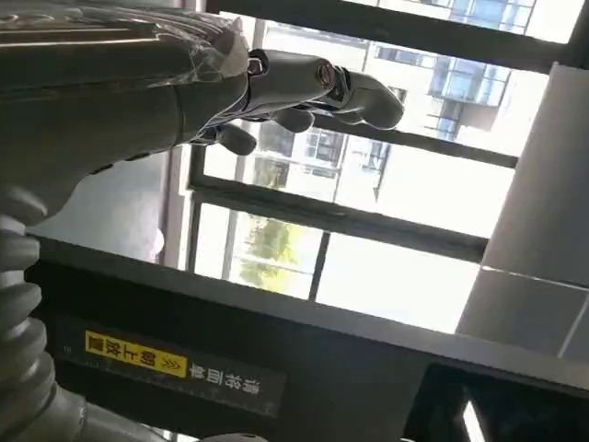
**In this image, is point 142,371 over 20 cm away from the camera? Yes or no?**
Yes

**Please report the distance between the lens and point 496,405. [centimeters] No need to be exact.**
29 cm

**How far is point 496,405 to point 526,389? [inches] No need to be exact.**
1 in

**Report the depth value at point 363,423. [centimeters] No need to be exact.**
32 cm

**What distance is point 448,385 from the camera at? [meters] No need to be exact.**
0.29 m

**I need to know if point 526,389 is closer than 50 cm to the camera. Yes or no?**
Yes

